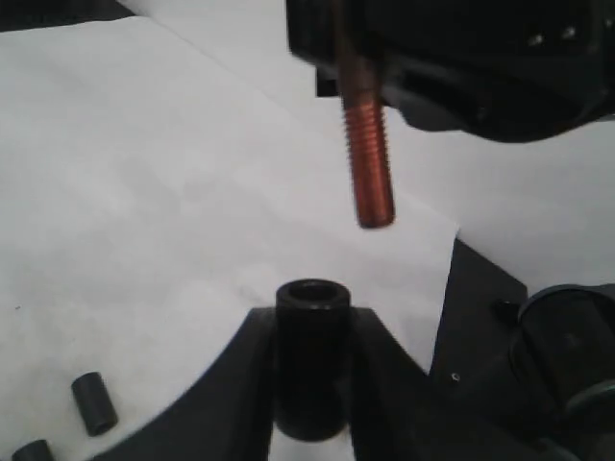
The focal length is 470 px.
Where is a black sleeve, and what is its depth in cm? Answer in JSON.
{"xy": [312, 369], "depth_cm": 10.3}
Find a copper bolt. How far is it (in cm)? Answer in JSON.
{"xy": [370, 163], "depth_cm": 9.9}
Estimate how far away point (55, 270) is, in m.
0.367
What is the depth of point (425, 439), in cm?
6.5
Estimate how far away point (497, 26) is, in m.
0.105
